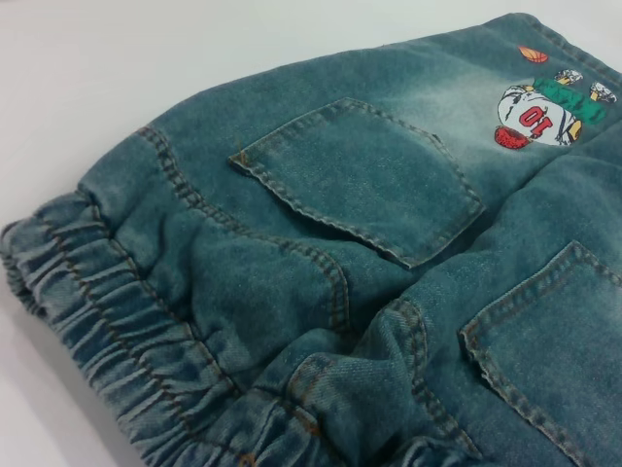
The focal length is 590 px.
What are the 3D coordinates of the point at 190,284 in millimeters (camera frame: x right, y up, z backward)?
(-49, -21, -255)

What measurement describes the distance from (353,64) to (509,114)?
119mm

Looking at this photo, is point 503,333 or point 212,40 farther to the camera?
point 212,40

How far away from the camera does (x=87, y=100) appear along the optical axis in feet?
1.05

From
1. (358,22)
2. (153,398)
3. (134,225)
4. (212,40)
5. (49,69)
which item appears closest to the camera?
(153,398)

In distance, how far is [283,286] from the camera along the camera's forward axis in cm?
25.5

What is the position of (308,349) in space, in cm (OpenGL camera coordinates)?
(0.2, -4.6, -24.0)

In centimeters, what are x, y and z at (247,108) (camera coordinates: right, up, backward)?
(-3.2, 7.2, -33.4)

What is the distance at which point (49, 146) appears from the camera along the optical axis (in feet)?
0.96

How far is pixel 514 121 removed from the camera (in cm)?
41.9

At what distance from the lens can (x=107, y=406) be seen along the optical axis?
0.21 m

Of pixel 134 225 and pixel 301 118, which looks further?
pixel 301 118

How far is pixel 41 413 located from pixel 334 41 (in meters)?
0.32

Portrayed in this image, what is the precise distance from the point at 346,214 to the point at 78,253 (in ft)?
0.44

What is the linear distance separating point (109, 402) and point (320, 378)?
7.7 centimetres

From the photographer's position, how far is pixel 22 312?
23.9cm

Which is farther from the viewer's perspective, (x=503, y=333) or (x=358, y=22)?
(x=358, y=22)

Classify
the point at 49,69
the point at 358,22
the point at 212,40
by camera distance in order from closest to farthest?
the point at 49,69 → the point at 212,40 → the point at 358,22

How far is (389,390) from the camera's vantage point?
22.8 centimetres

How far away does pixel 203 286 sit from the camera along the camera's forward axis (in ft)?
0.83

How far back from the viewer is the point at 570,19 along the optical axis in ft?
1.91

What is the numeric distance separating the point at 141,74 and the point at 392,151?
0.502ft

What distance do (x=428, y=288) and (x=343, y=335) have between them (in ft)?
0.15
